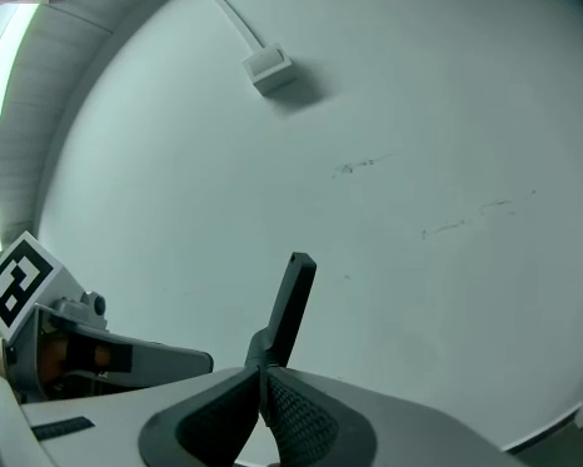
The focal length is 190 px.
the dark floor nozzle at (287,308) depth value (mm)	186
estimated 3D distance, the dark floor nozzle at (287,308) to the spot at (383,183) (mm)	280
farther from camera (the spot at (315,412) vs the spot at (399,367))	spot at (399,367)
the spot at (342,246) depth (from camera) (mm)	354
